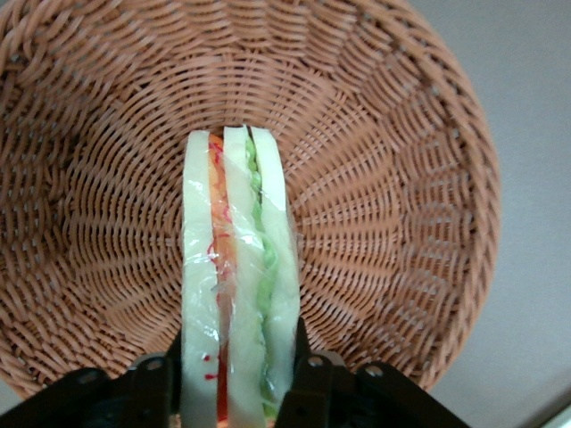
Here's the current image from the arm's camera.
Give the depth of point x=268, y=400 relative to the camera. (in centimetres) Digits only. 12.9
Report the depth value at point x=142, y=200. (in centimetres) Digits only. 21.5
Distance from camera: which is greater, point x=260, y=409 or point x=13, y=340? point x=13, y=340
distance from point x=484, y=94 to point x=299, y=189 in centimetres? Digits only. 13.2
how far away is point x=484, y=94 from the camera in this shot
(in centimetres) Digits only. 21.8
how far between point x=260, y=409 and point x=13, y=340
(in centimetres) Digits only. 15.7
Range to point x=489, y=28 in centimetres? Digits only. 21.0
Estimate depth: point x=299, y=189. (in centimetres) Digits only. 21.7
